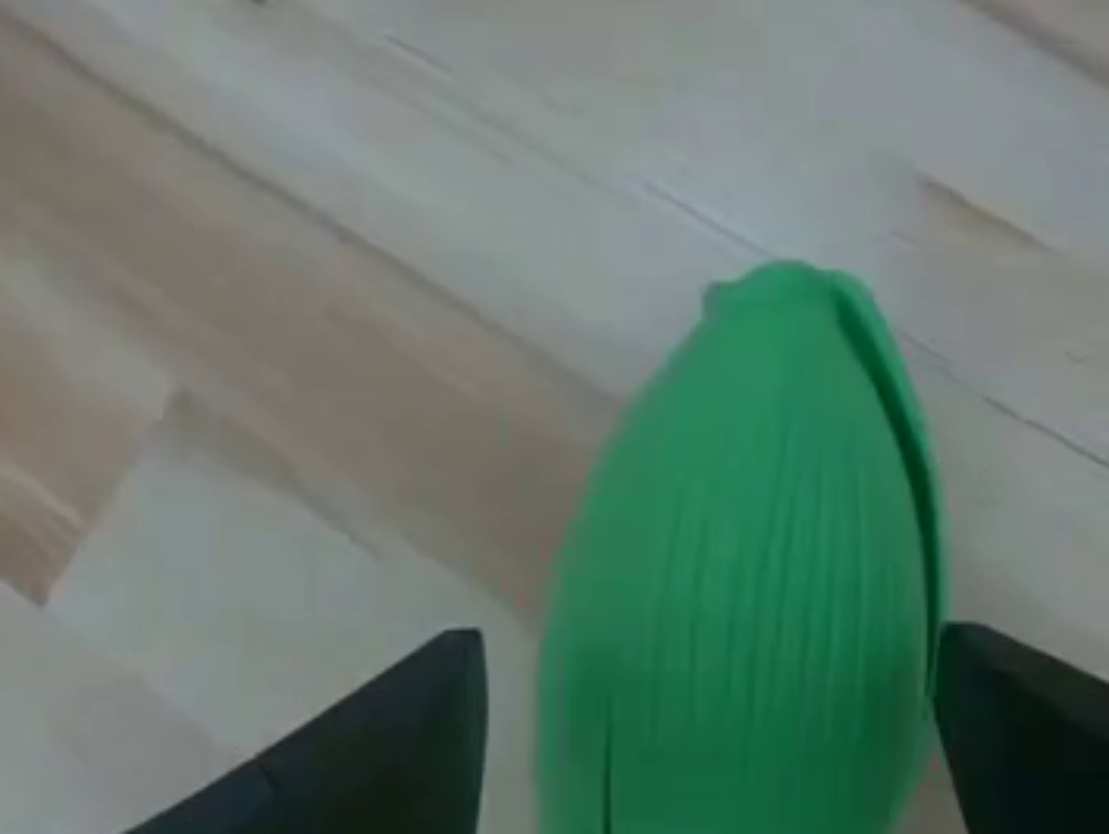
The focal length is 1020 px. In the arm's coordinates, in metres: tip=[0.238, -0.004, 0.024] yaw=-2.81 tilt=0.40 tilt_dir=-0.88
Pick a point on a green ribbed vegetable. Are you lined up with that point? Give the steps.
Green ribbed vegetable: at (734, 675)
Spot straight below the gripper: (718, 661)
Gap right in the picture ≈ 0.002 m
Gap up in the picture ≈ -0.001 m
Picture right, in the arm's axes = (cos(yaw), sin(yaw)) = (cos(-2.81), sin(-2.81)) = (-0.946, -0.326)
Picture up, in the arm's axes = (-sin(yaw), cos(yaw)) = (0.326, -0.946)
Move = gap right × picture right + gap up × picture up = 0.002 × (-0.946, -0.326) + (-0.001) × (0.326, -0.946) = (-0.002, 0.000) m
Goal = tip + move = (0.238, -0.004) + (-0.002, 0.000) = (0.236, -0.004) m
Distance to move = √((-0.002)² + 0.000²) = 0.002 m
Lined up (within 0.02 m)? 0.002 < 0.02, so yes
